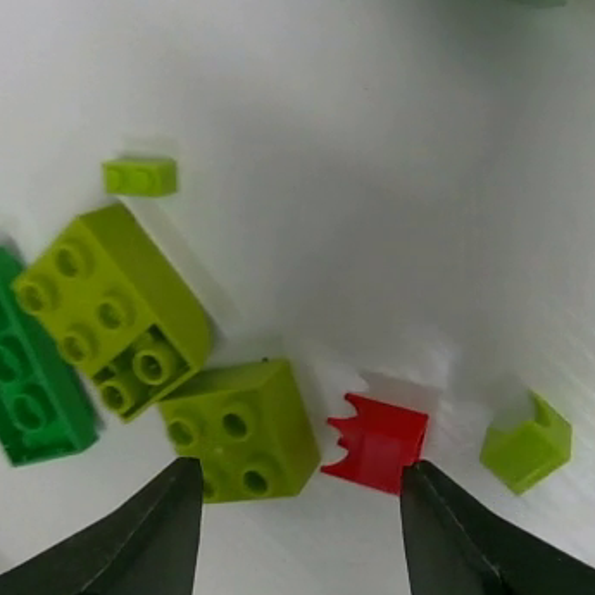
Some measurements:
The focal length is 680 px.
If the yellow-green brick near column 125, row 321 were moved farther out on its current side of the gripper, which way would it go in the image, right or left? Left.
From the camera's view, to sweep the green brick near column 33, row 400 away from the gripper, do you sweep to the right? No.
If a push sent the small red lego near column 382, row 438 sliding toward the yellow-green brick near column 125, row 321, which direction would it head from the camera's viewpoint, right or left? Left.
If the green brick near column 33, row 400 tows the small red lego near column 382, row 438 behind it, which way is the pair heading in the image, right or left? Left.
